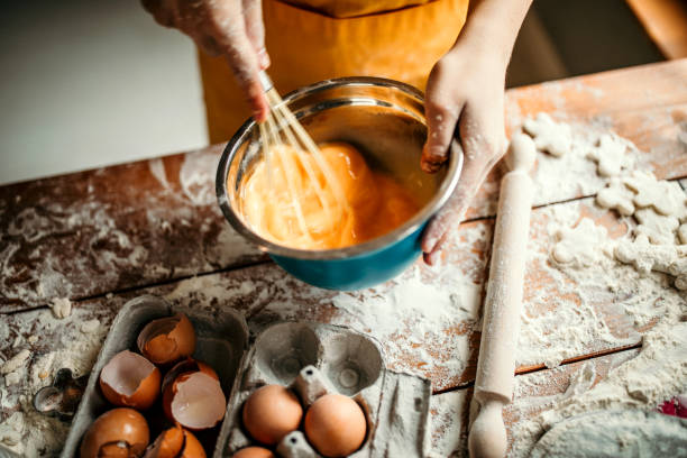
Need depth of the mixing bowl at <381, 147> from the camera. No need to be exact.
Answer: Somewhere near 599 mm.
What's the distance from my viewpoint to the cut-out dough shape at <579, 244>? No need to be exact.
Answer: Estimated at 606 mm.
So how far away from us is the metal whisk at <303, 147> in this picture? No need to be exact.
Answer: That's 594 mm.
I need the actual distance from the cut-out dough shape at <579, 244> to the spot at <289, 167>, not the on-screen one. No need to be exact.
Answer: Roughly 261 mm in a straight line.
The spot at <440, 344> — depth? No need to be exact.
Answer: Estimated at 572 mm.
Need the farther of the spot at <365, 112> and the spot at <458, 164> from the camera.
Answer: The spot at <365, 112> is deeper.
